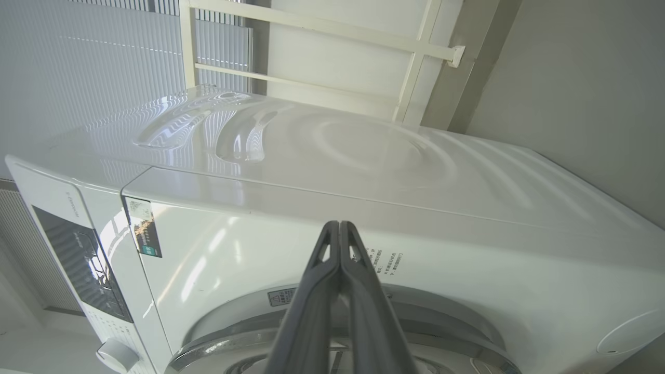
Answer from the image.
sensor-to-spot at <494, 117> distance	813 millimeters
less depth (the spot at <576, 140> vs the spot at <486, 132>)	The spot at <576, 140>
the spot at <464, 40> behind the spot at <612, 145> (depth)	421 millimeters
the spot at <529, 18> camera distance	748 millimeters
